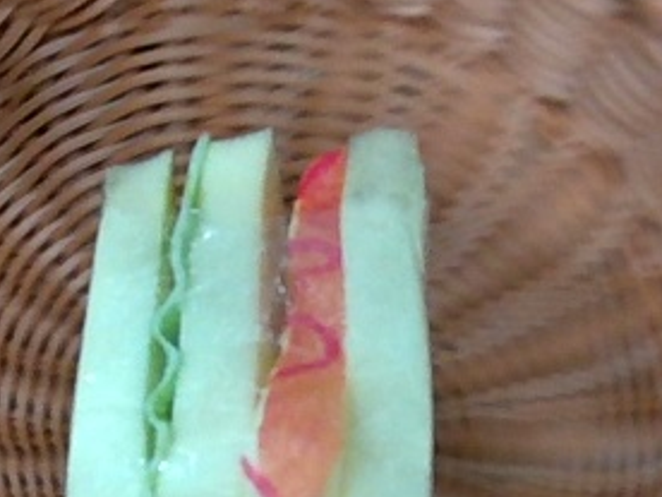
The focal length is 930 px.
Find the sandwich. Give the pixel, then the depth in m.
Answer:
(255, 445), 0.120 m

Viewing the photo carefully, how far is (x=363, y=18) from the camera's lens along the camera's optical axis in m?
0.218

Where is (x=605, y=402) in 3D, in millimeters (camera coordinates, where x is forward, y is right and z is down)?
(228, 68, 38)

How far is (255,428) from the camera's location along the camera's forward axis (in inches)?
4.77

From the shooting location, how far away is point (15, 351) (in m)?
0.245

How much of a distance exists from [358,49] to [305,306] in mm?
102

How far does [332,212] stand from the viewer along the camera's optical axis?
14.6cm

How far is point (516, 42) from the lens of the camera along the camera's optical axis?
206 mm

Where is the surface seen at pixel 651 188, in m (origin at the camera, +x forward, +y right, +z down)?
(0.212, 0.072, -0.013)

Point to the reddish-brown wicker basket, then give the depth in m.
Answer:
(639, 229), 0.220 m

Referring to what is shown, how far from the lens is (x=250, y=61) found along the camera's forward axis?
0.223 m

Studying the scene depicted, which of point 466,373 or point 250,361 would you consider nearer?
point 250,361

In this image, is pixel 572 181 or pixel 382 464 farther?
pixel 572 181

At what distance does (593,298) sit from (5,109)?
0.152 m

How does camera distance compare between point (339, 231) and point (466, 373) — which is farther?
point (466, 373)

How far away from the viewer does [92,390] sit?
5.03 inches

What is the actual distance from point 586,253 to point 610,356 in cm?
2.7

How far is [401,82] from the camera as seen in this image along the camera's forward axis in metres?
0.220

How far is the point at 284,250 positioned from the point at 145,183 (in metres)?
0.026
